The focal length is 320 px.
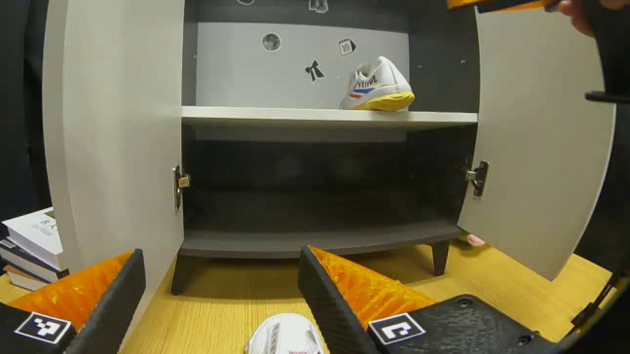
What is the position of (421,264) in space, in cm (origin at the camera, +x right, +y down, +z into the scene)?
(25.0, 23.1, 66.4)

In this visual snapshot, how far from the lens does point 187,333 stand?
406mm

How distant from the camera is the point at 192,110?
1.273 ft

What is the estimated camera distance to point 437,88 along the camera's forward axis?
62.0 cm

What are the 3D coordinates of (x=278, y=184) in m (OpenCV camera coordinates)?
(-0.085, 0.020, 0.743)

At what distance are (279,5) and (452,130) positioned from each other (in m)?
0.496

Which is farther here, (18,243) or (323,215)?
(323,215)

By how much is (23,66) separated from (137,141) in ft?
2.632

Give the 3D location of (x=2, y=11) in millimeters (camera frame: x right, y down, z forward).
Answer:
(-849, -490, 401)

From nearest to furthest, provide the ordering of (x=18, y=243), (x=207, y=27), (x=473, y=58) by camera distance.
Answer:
(x=18, y=243)
(x=473, y=58)
(x=207, y=27)

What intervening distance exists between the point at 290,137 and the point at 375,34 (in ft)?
1.180

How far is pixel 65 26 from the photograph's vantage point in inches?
4.20

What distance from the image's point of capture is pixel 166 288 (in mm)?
506

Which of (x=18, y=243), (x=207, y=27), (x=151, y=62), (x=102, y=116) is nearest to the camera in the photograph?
(x=102, y=116)

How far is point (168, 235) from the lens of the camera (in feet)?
1.222

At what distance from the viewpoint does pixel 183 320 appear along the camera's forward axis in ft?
1.422

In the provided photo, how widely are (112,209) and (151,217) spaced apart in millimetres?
103

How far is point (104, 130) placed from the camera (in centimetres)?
17.8

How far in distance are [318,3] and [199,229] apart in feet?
2.027

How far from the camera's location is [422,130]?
700 millimetres

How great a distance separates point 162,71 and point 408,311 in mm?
346

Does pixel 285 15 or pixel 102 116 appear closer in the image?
pixel 102 116

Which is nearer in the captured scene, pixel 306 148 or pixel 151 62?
pixel 151 62
